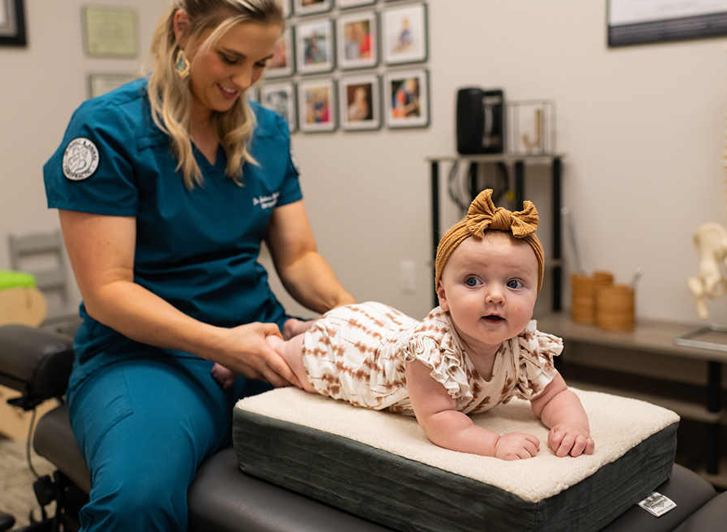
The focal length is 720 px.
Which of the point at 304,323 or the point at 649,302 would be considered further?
the point at 649,302

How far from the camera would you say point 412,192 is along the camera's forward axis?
10.2ft

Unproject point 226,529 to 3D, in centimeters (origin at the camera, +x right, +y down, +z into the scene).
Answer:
(-20, 39, 107)

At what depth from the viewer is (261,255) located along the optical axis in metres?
3.85

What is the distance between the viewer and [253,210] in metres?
1.50

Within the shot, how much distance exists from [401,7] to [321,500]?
2391 mm

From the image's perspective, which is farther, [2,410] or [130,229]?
[2,410]

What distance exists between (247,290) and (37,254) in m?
2.40

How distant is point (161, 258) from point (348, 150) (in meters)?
2.04

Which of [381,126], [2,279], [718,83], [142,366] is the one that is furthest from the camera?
[381,126]

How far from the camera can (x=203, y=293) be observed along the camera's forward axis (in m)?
1.40

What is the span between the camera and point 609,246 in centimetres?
249

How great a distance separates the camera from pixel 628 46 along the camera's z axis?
2353 millimetres

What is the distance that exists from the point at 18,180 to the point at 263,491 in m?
2.82

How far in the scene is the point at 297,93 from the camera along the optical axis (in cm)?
347

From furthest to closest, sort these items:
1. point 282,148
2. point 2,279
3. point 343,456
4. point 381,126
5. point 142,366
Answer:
point 381,126
point 2,279
point 282,148
point 142,366
point 343,456

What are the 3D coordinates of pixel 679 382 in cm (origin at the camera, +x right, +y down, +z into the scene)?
(103, 38, 233)

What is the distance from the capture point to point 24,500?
7.08 feet

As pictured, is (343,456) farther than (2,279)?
No

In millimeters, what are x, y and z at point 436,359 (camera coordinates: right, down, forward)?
(94, 121, 937)

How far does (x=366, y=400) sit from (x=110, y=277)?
1.72 feet

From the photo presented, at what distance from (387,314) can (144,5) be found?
3.22m

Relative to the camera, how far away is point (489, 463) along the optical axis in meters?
0.88
